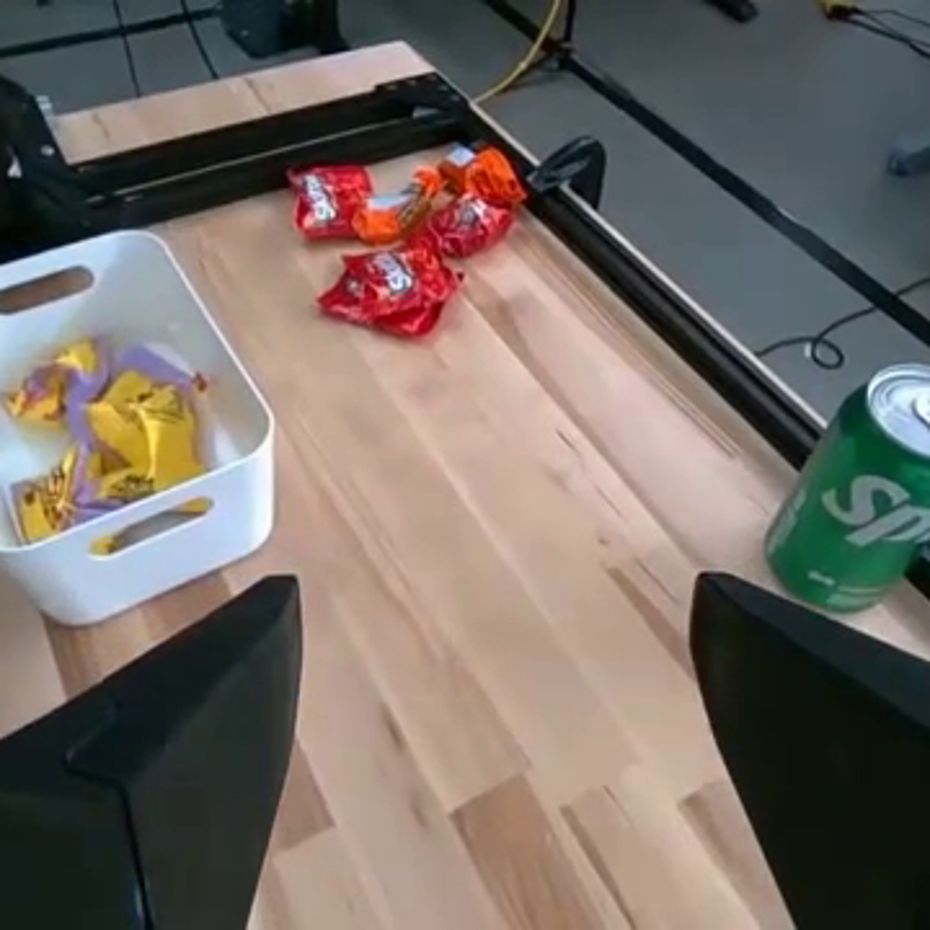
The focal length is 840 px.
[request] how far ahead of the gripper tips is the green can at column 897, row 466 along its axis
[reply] 227 mm.
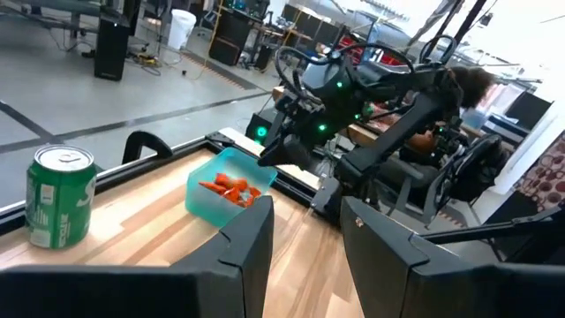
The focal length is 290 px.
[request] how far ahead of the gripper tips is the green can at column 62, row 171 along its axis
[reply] 188 mm.
